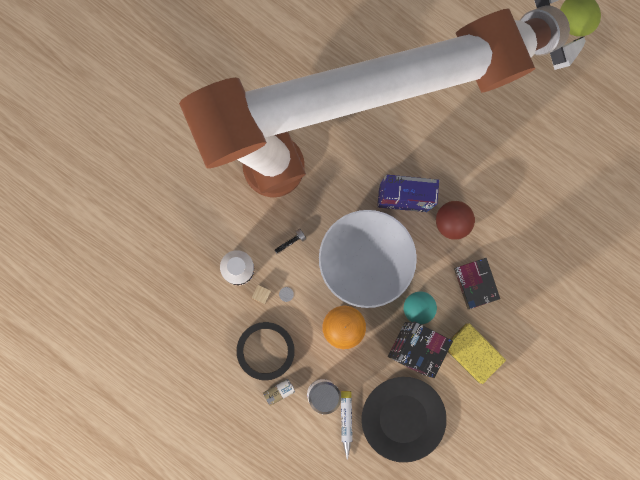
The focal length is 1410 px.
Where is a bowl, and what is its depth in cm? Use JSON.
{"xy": [367, 258], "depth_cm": 243.0}
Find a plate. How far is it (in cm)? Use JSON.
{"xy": [404, 419], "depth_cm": 241.5}
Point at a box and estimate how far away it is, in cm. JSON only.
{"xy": [408, 193], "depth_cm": 227.8}
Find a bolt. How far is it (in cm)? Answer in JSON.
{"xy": [291, 241], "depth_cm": 241.7}
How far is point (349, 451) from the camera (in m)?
2.402
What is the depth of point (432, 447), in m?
2.401
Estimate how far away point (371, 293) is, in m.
2.414
